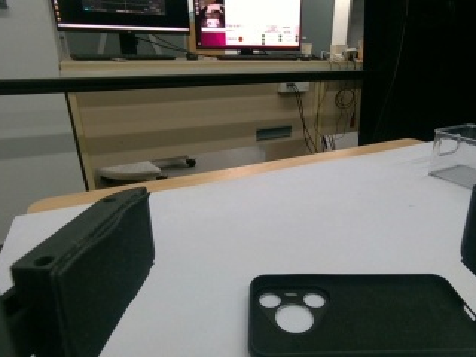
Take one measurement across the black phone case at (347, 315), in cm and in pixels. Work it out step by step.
Physical size ≈ 17.2 cm
Endpoints: (249, 315), (475, 315)
Size in the image = 475 - 249 = 226 px
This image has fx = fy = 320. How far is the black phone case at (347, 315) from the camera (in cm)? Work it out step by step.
Depth = focal length * physical size / size in the image = 320 * 17.2 / 226 = 24.4 cm
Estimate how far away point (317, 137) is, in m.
1.871
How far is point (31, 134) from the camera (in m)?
1.201
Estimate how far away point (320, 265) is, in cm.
30.2
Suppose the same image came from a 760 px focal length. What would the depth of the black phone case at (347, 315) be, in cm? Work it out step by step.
Depth = focal length * physical size / size in the image = 760 * 17.2 / 226 = 57.8 cm
